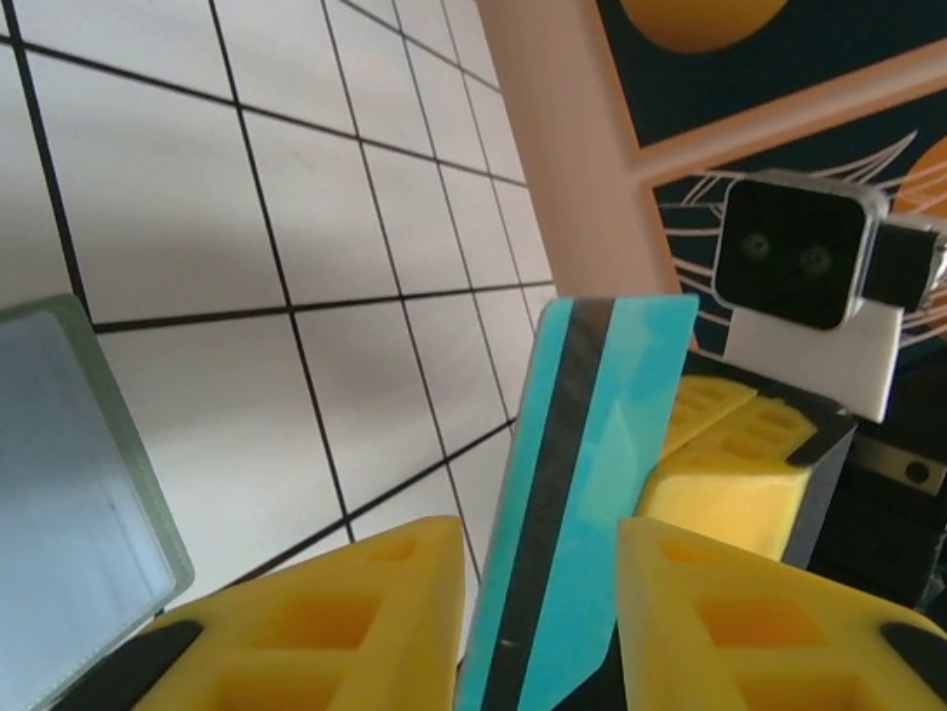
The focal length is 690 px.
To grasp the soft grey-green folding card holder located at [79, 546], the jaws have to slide left.
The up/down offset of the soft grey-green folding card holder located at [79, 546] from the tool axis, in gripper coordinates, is 7.8 centimetres down.
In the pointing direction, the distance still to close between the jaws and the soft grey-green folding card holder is 7.3 centimetres.
